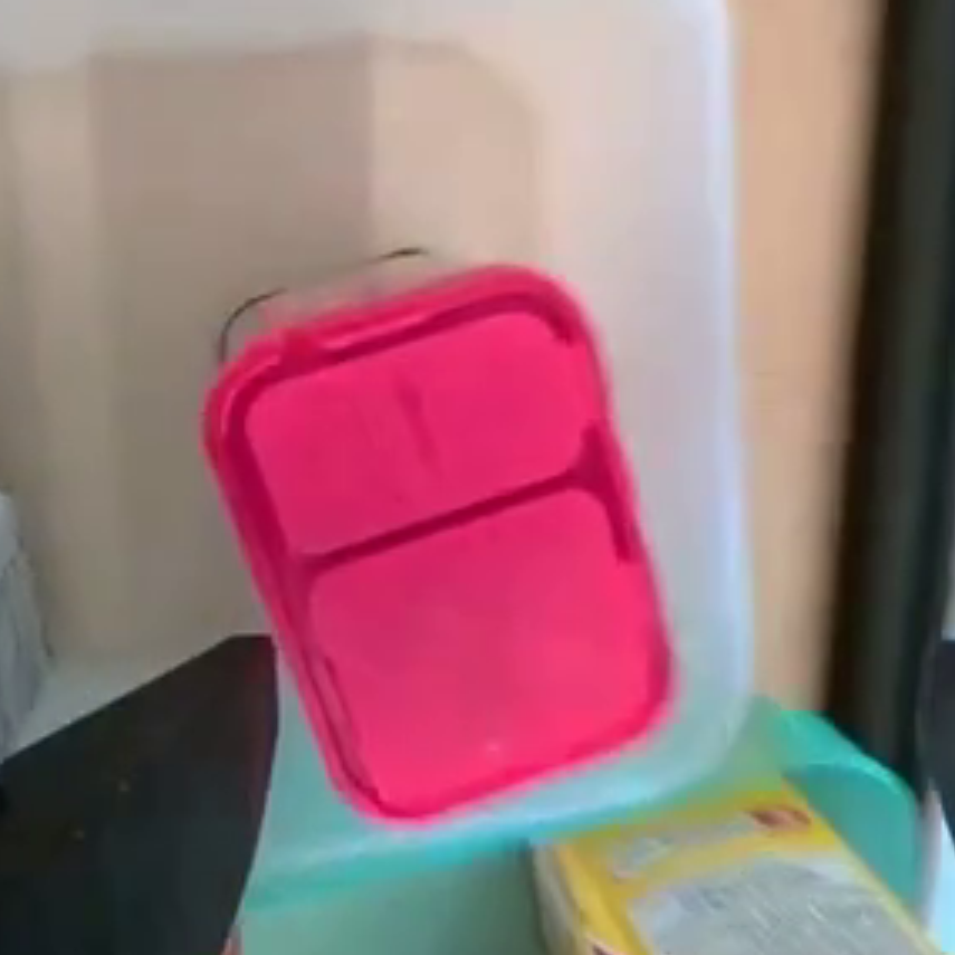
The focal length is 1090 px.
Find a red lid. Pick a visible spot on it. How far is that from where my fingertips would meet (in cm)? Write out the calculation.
Where the fingertips would meet: pixel (613, 686), depth ≈ 10.9 cm
Red lid: pixel (413, 440), depth ≈ 12.8 cm
Ahead = object depth - fingertip depth = 12.8 - 10.9 = 1.9 cm
Right of the fingertips ≈ -2.2 cm
Down from the fingertips ≈ -2.6 cm
Distance = √(ahead² + right² + down²) = √(1.9² + (-2.2)² + (-2.6)²) = 3.9 cm
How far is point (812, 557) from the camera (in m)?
0.237
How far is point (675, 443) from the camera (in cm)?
22.4
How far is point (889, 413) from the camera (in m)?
0.221
